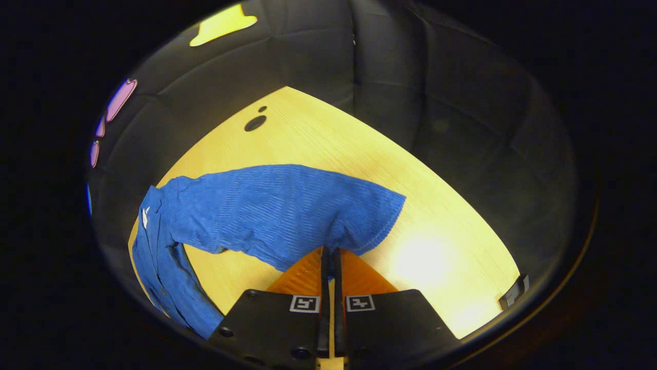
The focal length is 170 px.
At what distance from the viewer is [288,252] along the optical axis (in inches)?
5.92

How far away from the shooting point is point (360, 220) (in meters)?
0.153

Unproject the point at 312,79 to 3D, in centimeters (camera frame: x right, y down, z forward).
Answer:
(-5.4, -39.4, 40.8)

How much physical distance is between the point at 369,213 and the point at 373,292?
9.2 cm

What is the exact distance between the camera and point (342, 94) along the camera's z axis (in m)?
0.524

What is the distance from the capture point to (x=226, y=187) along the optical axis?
21.3cm

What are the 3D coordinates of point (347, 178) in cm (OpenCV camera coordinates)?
(2.0, -1.4, 17.9)

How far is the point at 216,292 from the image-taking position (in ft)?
0.456

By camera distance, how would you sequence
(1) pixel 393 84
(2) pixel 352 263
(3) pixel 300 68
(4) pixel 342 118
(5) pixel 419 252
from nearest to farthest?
1. (2) pixel 352 263
2. (5) pixel 419 252
3. (4) pixel 342 118
4. (3) pixel 300 68
5. (1) pixel 393 84

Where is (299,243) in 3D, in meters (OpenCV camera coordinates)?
(-0.030, 0.061, 0.154)

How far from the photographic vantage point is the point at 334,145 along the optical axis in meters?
0.220

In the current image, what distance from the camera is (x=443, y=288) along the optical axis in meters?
0.106

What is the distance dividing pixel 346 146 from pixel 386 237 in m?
0.141

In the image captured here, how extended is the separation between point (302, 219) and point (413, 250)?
0.391 feet

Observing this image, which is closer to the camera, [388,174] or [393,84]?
[388,174]

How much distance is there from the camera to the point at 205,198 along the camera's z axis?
0.212m

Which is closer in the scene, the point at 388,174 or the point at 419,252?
the point at 419,252

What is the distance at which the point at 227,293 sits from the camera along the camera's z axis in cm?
13.9

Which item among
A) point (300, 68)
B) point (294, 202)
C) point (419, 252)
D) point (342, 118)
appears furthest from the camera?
point (300, 68)

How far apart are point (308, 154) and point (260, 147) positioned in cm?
9.8

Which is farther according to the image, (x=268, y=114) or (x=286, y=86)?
(x=286, y=86)

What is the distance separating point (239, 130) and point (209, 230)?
0.816 ft

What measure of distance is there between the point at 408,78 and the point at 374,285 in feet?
1.863
